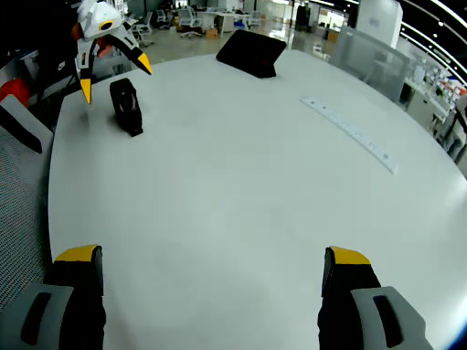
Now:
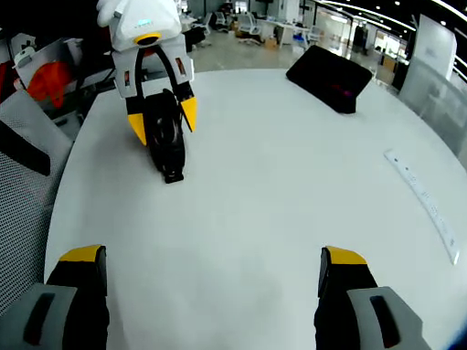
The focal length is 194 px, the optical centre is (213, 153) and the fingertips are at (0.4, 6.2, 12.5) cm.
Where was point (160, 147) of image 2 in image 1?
[124, 113]
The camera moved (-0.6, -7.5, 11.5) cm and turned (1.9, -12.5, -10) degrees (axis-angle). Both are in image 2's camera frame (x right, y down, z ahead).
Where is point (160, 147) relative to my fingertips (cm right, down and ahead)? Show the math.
In image 1: (124, 113)
Lens distortion: too large to triangulate
Depth ≈ 23.3 cm
Right of the camera ≈ -6.5 cm
Down from the camera ≈ -0.8 cm
From the fingertips = (right, down, depth) - fingertips = (-6.5, -0.8, 23.3) - (0.4, 6.2, 12.5) = (-6.9, -7.0, 10.8) cm
If I closed now, would that point be between the fingertips? no
